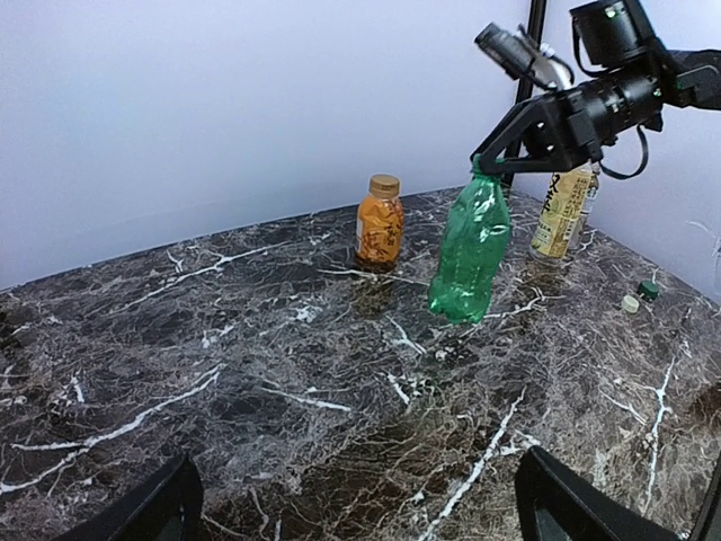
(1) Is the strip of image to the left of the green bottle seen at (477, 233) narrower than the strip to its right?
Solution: no
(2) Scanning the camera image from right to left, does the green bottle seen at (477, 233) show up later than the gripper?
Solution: no
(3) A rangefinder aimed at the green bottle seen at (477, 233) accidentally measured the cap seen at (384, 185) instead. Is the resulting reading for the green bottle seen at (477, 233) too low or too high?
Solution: too high
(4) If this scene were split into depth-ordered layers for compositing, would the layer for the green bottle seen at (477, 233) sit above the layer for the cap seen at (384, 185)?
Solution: yes
